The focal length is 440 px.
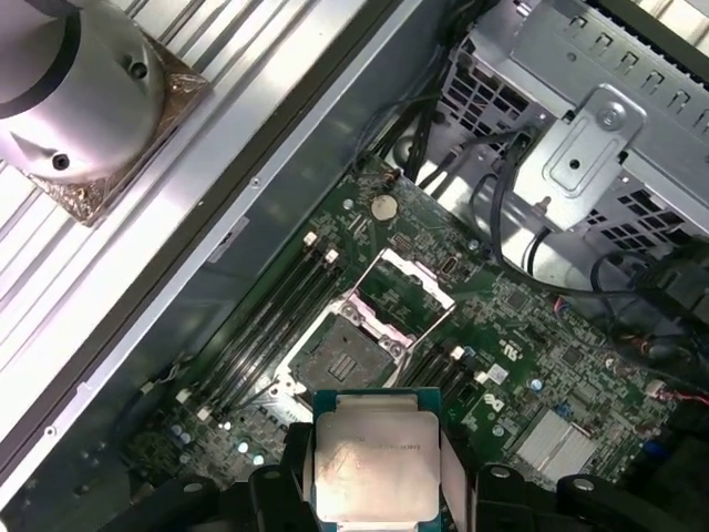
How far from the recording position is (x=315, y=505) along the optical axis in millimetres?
152

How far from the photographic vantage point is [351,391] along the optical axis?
0.158 m

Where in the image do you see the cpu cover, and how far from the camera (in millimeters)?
(401,289), 335 millimeters

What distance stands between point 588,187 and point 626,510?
0.206 m

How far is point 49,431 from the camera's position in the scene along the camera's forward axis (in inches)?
7.31

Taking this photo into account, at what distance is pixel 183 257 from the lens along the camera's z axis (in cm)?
18.9

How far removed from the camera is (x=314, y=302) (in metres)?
0.331

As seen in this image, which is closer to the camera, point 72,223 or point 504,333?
point 504,333

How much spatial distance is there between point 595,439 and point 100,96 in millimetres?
435

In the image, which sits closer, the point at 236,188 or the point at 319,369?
the point at 236,188

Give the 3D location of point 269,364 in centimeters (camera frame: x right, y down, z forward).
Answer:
(-6.2, 7.0, 33.2)

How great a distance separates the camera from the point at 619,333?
32.4 centimetres

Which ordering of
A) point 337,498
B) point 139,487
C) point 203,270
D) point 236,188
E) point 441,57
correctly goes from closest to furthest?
point 337,498 → point 236,188 → point 203,270 → point 139,487 → point 441,57

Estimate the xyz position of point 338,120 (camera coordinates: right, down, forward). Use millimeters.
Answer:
(-7, -79, 230)

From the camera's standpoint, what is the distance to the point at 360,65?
0.638 feet

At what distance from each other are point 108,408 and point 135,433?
84mm

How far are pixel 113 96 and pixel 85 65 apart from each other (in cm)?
2.7

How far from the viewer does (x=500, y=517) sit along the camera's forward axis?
9.2 centimetres
